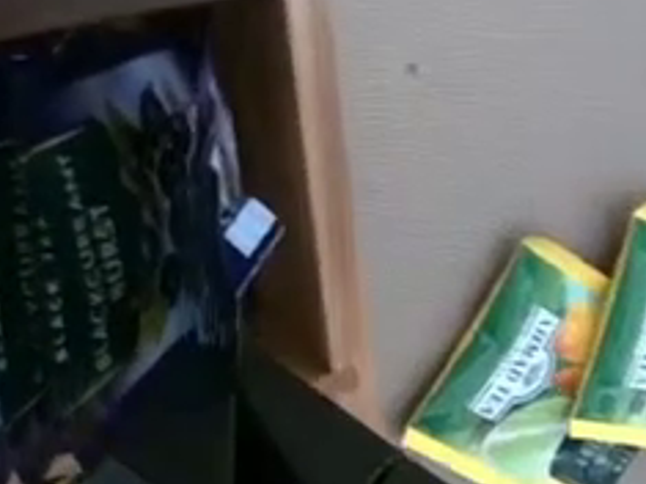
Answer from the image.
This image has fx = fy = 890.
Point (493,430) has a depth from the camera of 0.25 metres.
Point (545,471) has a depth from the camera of 0.26 metres.
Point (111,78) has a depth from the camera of 0.13 metres.
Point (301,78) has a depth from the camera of 0.16 metres.
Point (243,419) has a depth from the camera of 0.09 metres.
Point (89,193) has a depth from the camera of 0.13 metres.
